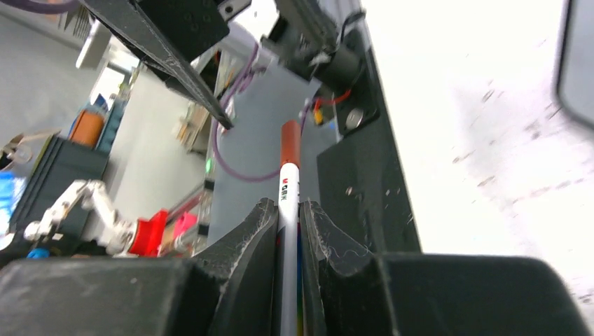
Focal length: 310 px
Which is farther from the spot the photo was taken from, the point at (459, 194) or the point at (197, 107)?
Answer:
The point at (197, 107).
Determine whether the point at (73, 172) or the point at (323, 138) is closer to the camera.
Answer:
The point at (323, 138).
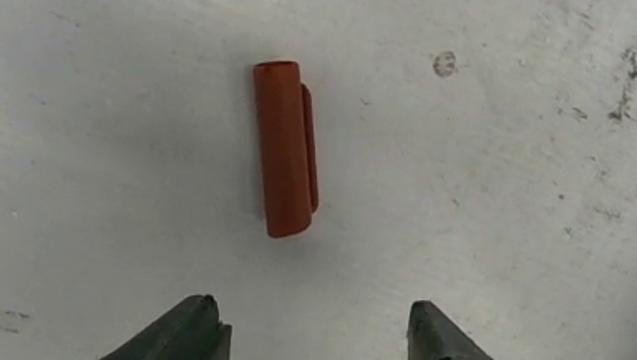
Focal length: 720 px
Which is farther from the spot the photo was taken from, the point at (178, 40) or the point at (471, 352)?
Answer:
The point at (178, 40).
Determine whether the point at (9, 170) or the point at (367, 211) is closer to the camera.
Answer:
The point at (9, 170).
